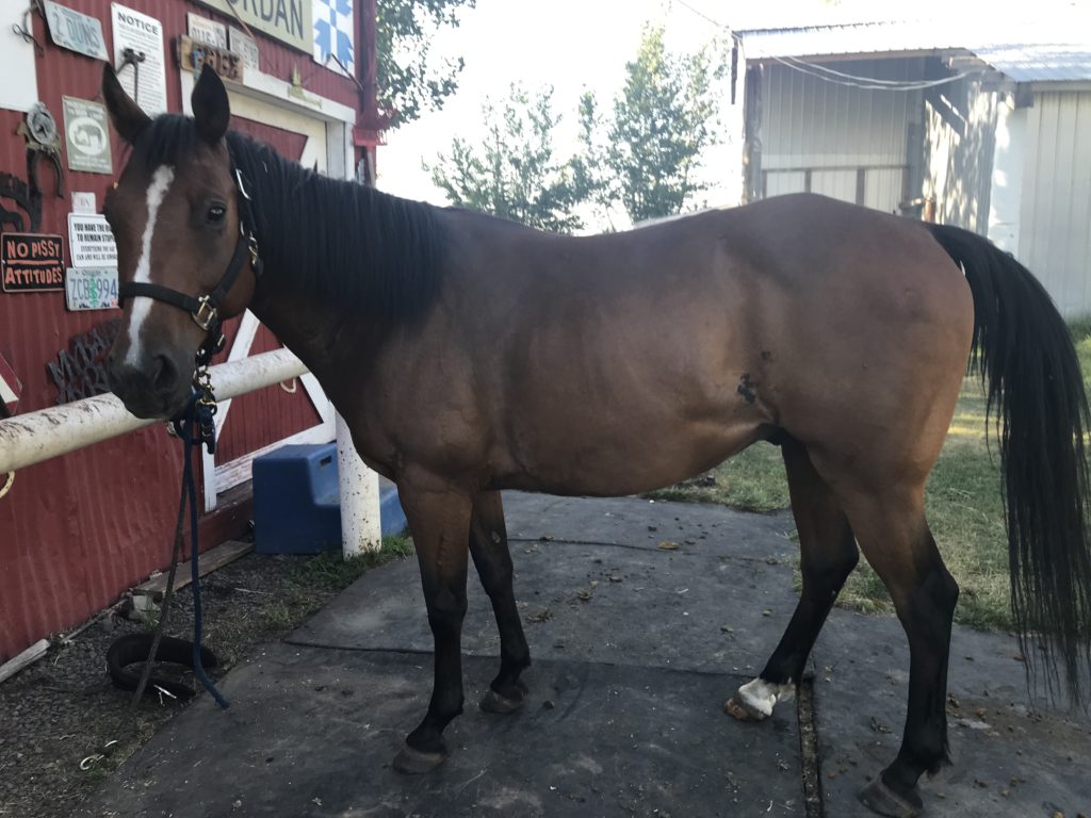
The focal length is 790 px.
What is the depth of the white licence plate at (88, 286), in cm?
342.8
